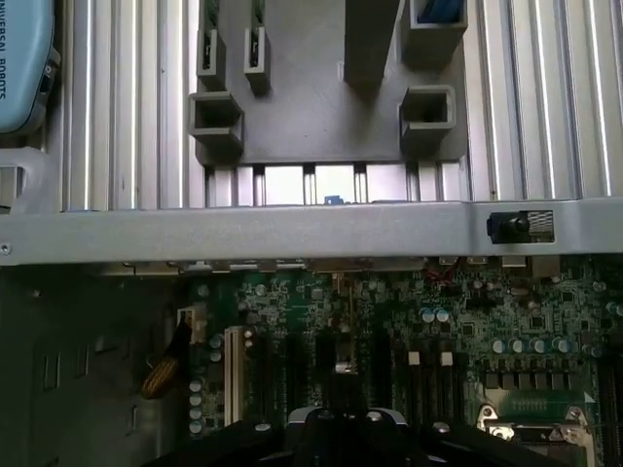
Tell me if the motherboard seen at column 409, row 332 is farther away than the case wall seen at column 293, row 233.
Yes
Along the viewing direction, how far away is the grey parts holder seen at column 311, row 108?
12 in
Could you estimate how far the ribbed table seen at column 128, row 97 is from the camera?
12 in
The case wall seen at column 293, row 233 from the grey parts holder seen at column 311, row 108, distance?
8 in
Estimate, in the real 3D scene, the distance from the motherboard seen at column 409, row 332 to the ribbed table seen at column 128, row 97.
11 in
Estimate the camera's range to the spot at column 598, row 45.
12 in
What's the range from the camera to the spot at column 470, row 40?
12 in
